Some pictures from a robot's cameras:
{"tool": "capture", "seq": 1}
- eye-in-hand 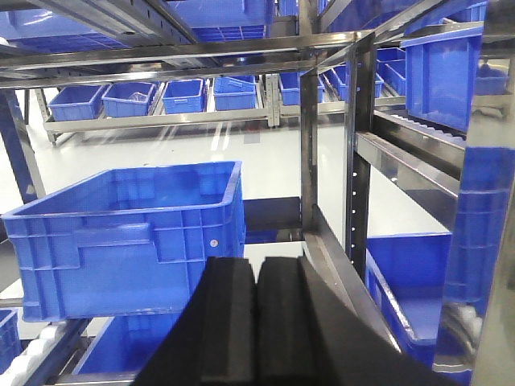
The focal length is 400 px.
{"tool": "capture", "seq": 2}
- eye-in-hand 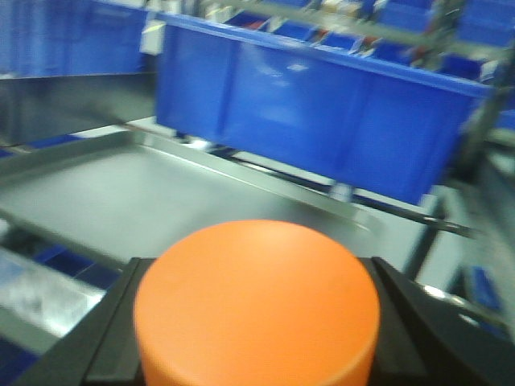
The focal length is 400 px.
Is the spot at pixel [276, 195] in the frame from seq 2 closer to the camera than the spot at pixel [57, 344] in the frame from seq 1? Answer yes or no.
yes
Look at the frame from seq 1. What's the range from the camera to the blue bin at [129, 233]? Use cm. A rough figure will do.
about 56 centimetres
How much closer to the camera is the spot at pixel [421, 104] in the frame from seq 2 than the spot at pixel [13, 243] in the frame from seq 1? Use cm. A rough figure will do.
10 centimetres
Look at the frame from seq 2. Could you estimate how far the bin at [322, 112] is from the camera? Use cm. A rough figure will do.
about 56 centimetres
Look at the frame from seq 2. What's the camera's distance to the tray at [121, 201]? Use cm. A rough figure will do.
about 38 centimetres
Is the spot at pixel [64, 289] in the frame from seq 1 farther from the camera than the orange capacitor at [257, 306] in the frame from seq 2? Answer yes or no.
yes
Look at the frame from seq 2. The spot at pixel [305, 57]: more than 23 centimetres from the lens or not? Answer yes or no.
yes
